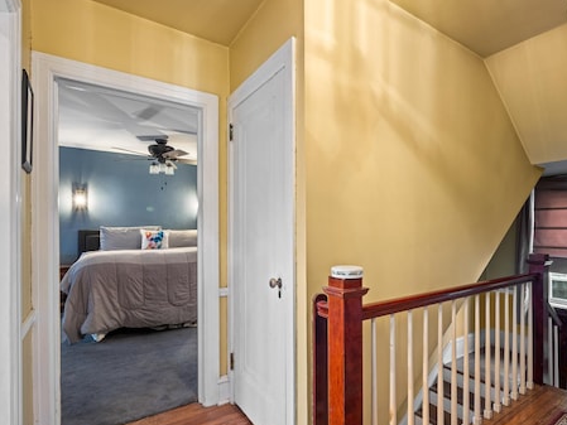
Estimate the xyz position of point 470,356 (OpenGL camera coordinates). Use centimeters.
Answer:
(203, -156, -331)

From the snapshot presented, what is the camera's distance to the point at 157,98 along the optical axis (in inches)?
88.6

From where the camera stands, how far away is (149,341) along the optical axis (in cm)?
371

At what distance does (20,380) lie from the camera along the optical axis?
137 centimetres

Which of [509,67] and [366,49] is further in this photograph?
[509,67]

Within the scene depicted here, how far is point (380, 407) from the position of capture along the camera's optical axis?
1862 mm

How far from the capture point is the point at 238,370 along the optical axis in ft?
7.50

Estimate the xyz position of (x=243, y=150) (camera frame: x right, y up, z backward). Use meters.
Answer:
(-0.25, 0.40, -2.24)

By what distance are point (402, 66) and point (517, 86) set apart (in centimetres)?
124

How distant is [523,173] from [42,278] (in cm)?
370

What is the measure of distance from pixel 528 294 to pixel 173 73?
2.99 meters

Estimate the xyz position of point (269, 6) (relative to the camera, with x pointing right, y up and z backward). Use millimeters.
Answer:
(-62, 1151, -1949)

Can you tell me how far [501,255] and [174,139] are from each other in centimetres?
507

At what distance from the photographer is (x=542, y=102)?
2.46 m

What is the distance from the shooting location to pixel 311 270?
1.60 m

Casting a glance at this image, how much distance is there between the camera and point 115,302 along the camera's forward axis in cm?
385

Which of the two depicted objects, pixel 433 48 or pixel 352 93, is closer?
pixel 352 93

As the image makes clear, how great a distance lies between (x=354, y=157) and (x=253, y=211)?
2.36 ft

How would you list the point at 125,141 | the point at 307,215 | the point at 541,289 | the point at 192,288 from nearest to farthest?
the point at 307,215 → the point at 541,289 → the point at 192,288 → the point at 125,141

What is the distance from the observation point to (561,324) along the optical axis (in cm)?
270

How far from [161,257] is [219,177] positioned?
2208 millimetres

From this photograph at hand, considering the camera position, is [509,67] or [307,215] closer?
[307,215]

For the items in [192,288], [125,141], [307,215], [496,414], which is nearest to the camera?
[307,215]
